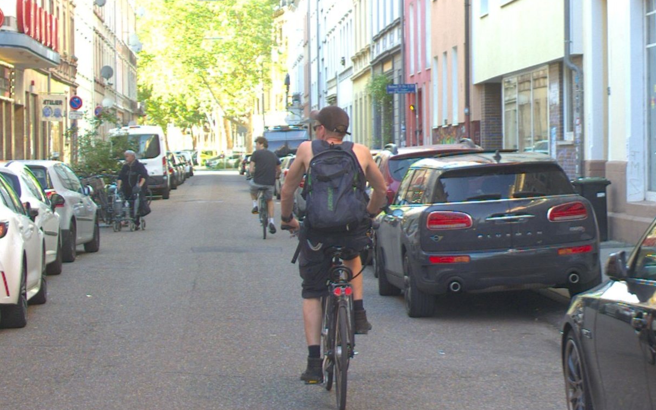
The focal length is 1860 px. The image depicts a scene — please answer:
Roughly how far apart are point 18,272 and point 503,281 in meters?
4.22

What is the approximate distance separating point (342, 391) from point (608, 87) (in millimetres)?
18449

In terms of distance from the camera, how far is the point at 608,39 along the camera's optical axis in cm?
2865

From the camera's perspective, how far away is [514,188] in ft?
54.7

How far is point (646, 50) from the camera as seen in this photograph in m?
26.1

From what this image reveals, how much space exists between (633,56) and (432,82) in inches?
983

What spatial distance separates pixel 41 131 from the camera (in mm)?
58715

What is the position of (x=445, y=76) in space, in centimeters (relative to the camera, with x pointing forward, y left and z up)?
(5080, -320, 347)

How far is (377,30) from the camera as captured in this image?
75.7 metres

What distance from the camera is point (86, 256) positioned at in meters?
26.7

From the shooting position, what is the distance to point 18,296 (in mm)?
15882

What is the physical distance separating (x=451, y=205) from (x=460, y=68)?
96.9ft

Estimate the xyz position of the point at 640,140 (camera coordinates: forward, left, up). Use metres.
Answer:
(26.40, -4.45, 0.92)

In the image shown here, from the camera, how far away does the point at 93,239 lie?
1065 inches

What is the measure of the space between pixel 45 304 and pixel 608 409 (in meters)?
10.5

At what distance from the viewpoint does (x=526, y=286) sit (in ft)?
54.7

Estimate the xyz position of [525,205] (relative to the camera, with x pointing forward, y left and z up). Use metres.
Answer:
(16.54, -1.76, -0.01)
